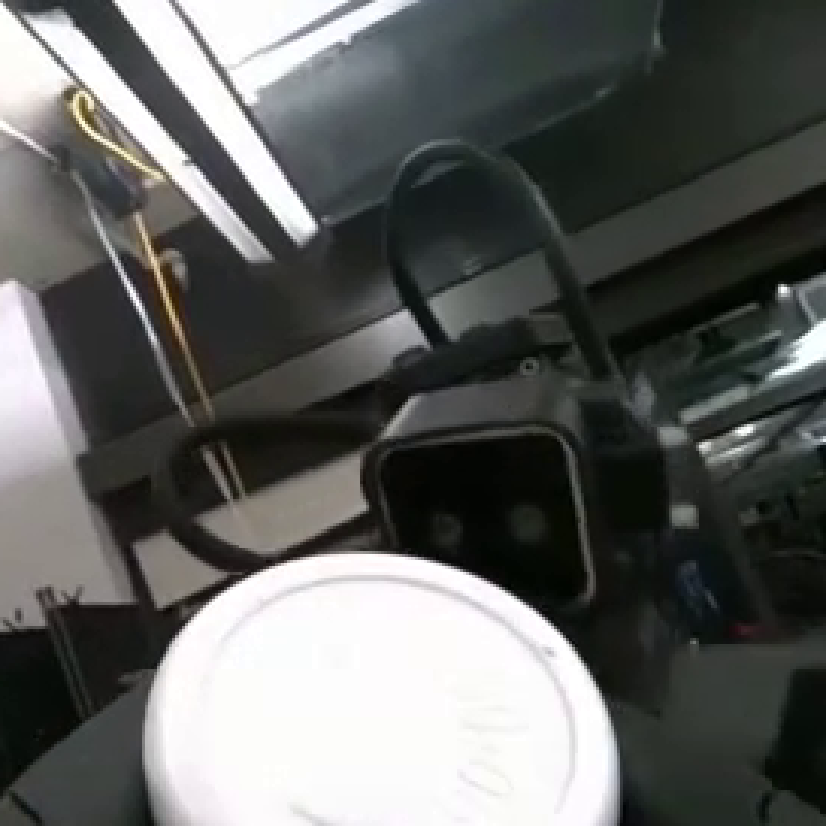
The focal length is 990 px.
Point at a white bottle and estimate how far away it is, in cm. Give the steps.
Location: (379, 757)
Opposite edges: (155, 816), (615, 816)
Apparent size = 615 − 155 = 460 px
Real size ≈ 3.6 cm
Distance = focal length × real size ÷ apparent size = 990 × 3.6 ÷ 460 = 7.7 cm
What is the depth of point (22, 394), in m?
3.826
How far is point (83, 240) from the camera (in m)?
4.135
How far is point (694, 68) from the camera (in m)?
3.652
